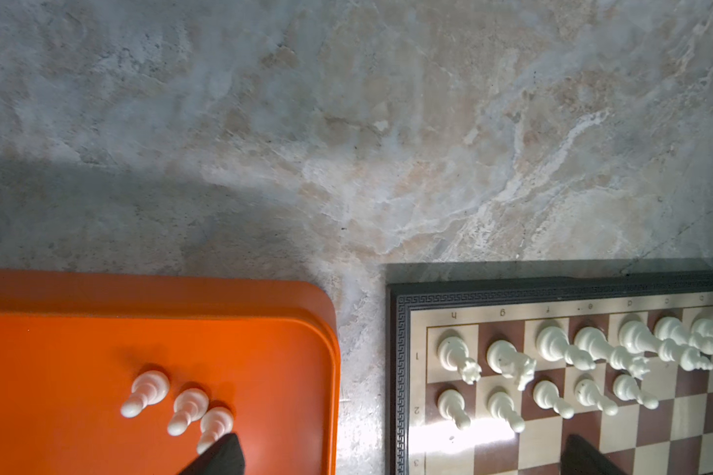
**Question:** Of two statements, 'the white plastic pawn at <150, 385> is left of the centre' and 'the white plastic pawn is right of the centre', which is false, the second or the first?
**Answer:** the second

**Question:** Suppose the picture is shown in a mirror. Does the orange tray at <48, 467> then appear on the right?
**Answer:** yes

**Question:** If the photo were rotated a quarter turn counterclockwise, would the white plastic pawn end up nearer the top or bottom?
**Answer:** bottom

